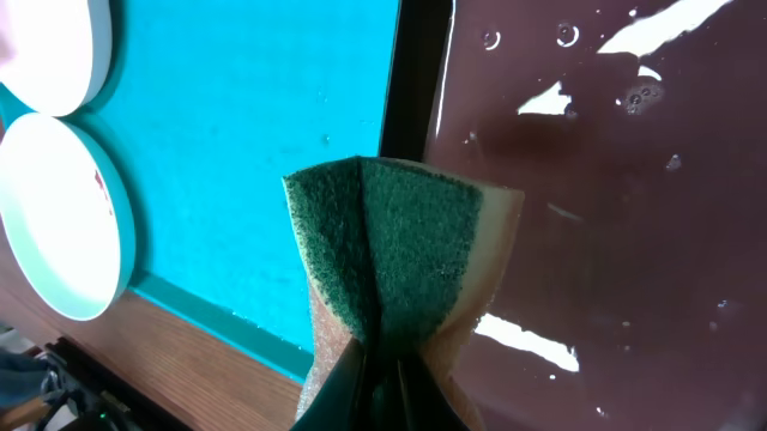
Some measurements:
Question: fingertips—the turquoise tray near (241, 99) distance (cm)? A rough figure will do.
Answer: Approx. 20 cm.

